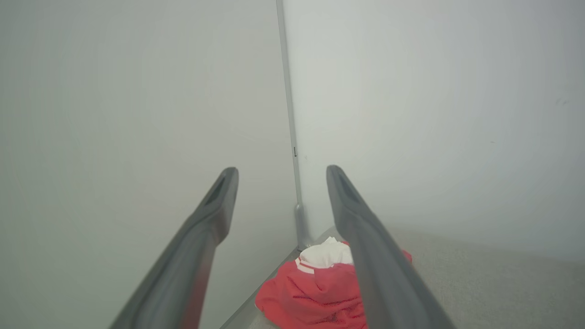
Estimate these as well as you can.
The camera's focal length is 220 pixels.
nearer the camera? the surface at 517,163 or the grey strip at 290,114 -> the surface at 517,163
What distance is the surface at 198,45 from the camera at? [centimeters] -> 49.0 centimeters
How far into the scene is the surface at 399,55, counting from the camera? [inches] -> 22.8 inches
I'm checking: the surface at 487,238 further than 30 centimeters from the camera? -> yes
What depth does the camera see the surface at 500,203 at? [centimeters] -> 53.4 centimeters
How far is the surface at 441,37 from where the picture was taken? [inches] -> 20.3 inches
